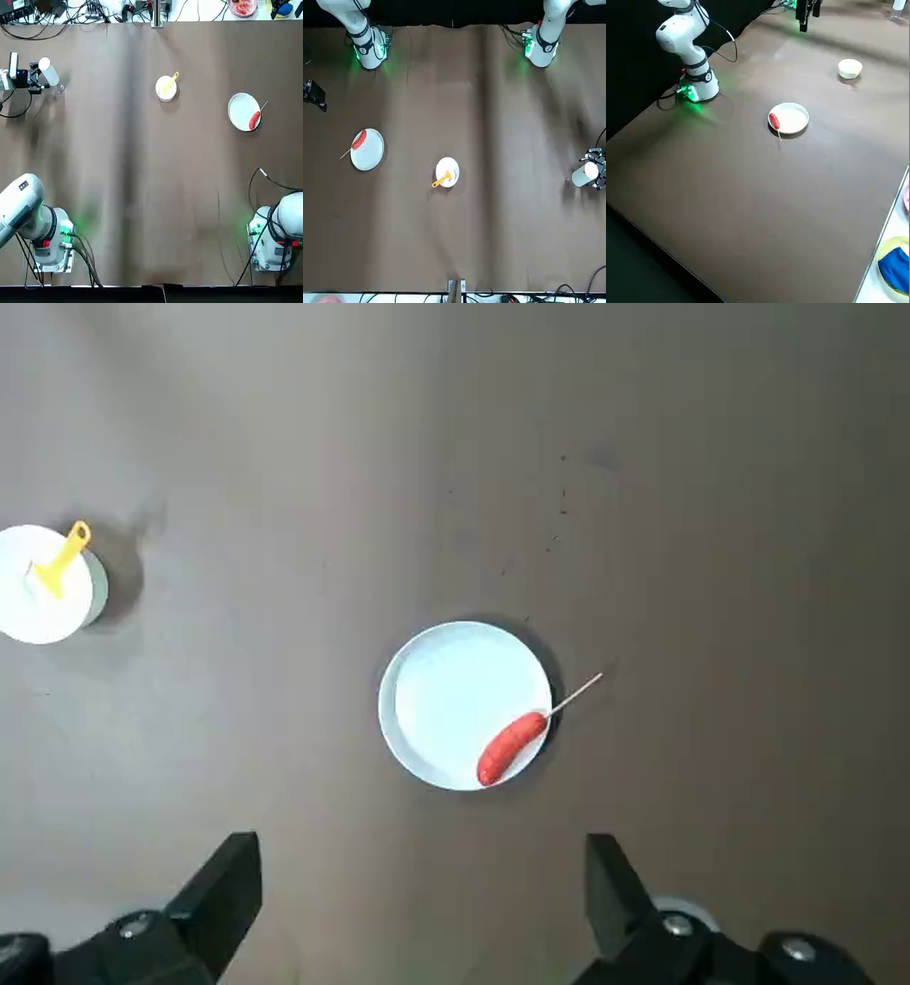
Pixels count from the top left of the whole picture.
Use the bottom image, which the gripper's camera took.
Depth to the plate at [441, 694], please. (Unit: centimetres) 59.7 centimetres.
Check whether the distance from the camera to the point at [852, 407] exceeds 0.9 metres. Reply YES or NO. NO.
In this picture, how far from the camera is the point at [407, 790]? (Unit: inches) 24.2 inches.
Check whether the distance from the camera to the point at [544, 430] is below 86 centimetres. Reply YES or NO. YES.
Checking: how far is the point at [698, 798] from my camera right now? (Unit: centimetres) 61.1 centimetres.
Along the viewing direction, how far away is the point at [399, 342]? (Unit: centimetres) 55.7 centimetres.
